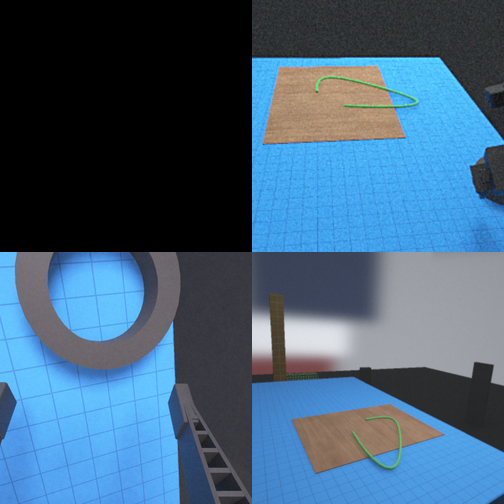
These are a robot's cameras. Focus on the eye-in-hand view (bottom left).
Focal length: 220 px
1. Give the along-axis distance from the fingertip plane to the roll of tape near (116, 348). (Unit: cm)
Roughly 4.0 cm
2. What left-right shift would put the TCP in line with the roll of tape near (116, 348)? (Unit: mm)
Right 15 mm
